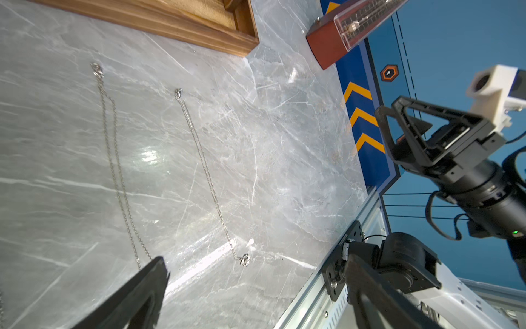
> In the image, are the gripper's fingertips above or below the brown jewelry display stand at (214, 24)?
below
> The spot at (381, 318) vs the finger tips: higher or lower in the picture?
lower
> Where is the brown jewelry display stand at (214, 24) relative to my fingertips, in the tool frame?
2.0in left, then 4.9in up, then 8.0in forward
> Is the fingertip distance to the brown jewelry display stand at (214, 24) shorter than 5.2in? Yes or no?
no
